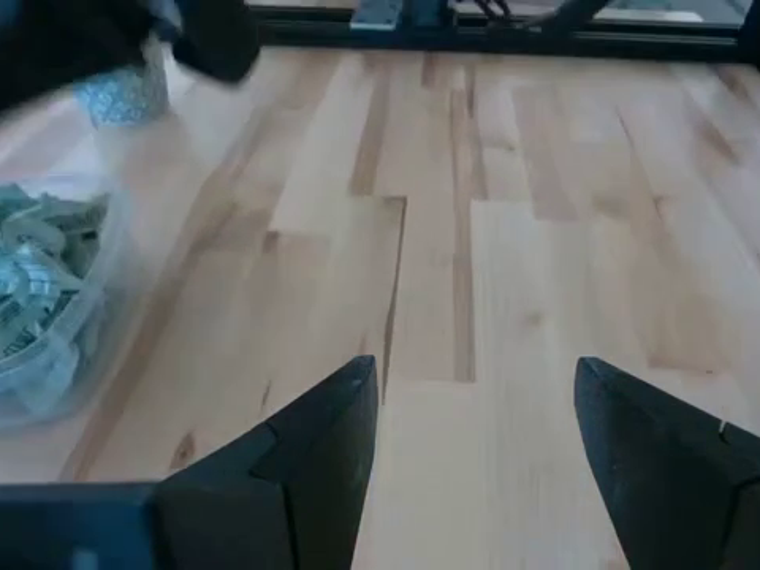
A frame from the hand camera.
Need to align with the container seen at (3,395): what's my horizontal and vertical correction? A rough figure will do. Left by 0.19 m; down by 0.06 m.
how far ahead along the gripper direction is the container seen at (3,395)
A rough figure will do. 0.09 m.
